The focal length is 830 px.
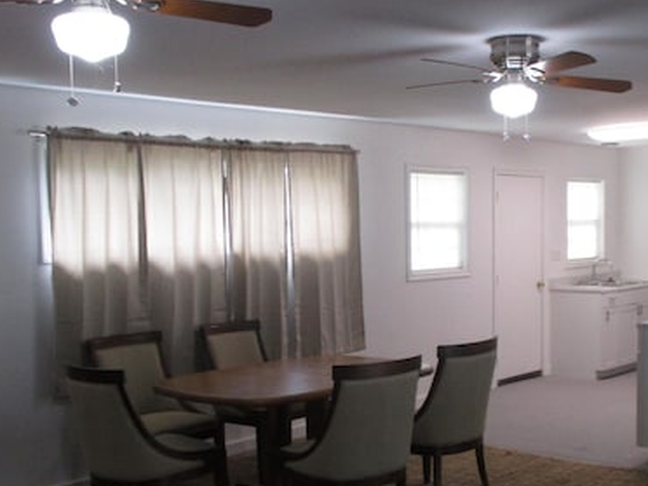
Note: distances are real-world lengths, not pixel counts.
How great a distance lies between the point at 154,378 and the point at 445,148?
3289 mm

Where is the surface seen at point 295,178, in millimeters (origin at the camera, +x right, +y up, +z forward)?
(-191, 438, 5748)

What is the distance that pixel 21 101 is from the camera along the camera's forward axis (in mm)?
4669

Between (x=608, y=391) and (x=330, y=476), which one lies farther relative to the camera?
(x=608, y=391)

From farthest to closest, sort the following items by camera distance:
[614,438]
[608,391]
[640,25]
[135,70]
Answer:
[608,391] → [614,438] → [135,70] → [640,25]

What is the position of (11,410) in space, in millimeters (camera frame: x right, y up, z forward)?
(-1680, -905, 4621)

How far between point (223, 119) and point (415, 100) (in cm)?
124

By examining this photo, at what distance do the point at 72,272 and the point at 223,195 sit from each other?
111 cm

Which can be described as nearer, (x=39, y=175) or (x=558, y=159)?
(x=39, y=175)

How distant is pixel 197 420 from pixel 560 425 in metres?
2.79

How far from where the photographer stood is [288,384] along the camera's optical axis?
4250mm

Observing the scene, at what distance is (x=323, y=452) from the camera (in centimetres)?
366

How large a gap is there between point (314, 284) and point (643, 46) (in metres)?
2.92

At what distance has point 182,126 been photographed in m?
5.27

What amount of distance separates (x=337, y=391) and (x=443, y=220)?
3.71 m

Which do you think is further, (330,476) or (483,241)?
(483,241)

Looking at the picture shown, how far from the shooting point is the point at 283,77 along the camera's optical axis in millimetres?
4368

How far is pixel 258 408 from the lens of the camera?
13.1ft

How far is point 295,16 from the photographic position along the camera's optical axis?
123 inches

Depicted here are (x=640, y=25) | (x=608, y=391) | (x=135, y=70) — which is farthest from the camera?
(x=608, y=391)

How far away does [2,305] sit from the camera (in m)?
4.60

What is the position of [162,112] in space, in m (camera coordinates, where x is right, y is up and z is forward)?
(-0.97, 0.79, 5.19)

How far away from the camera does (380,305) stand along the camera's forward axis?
254 inches
